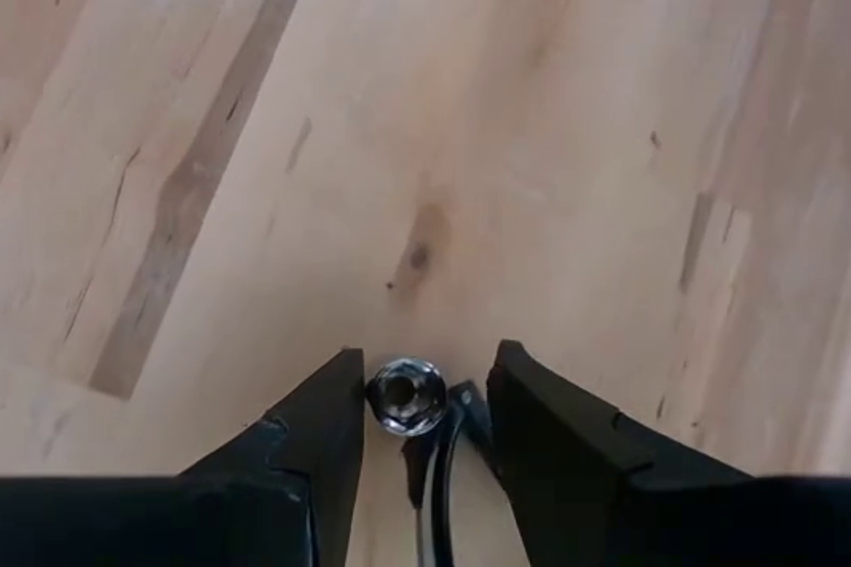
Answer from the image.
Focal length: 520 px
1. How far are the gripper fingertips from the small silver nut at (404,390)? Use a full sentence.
The small silver nut at (404,390) sits 0.8 centimetres from the gripper's fingertips.
